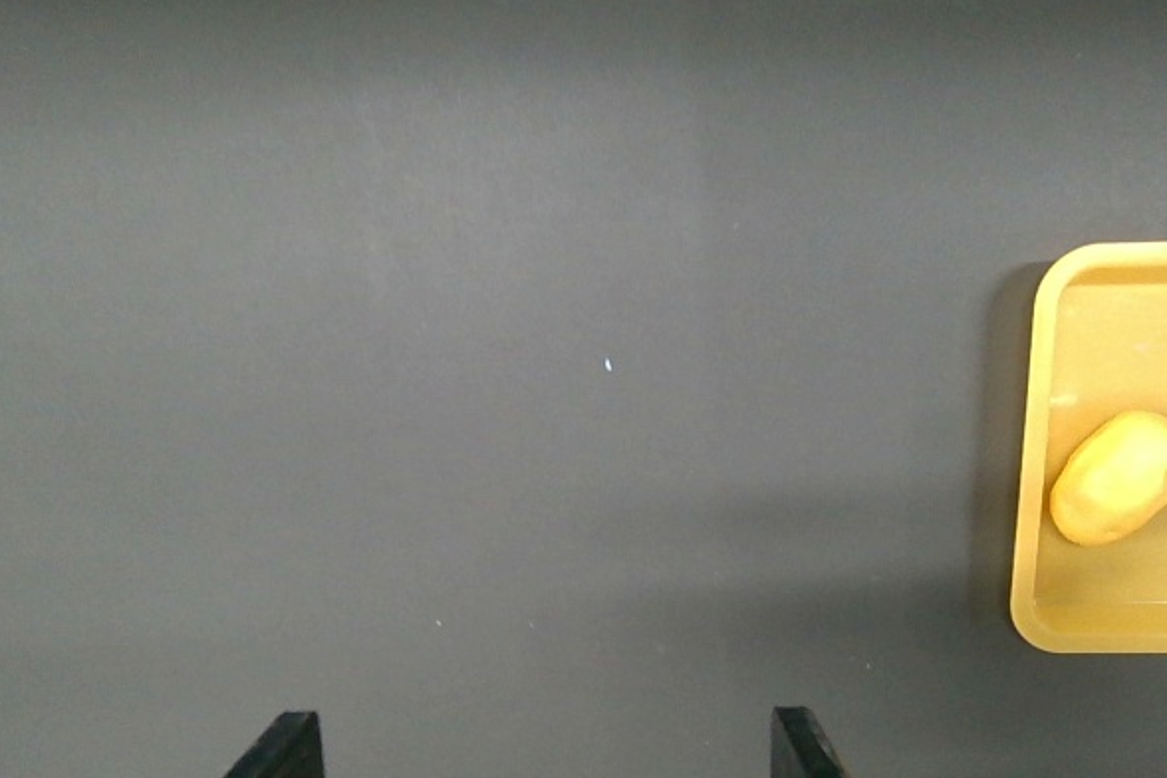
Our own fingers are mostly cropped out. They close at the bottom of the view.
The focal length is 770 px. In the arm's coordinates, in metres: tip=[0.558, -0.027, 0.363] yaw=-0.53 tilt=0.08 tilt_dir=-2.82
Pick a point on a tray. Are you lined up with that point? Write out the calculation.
Tray: pixel (1029, 578)
Going straight down, the gripper lands at: (612, 477)
Gap right in the picture ≈ 0.274 m
Gap up in the picture ≈ -0.068 m
Picture right, in the arm's axes = (cos(yaw), sin(yaw)) = (cos(-0.53), sin(-0.53)) = (0.863, -0.506)
Picture up, in the arm's axes = (-sin(yaw), cos(yaw)) = (0.506, 0.863)
Move = gap right × picture right + gap up × picture up = 0.274 × (0.863, -0.506) + (-0.068) × (0.506, 0.863) = (0.202, -0.197) m
Target = tip + move = (0.558, -0.027) + (0.202, -0.197) = (0.760, -0.224) m
Distance to move = √(0.202² + (-0.197)²) = 0.282 m
Lined up (within 0.02 m)? 0.282 ≥ 0.02, so no
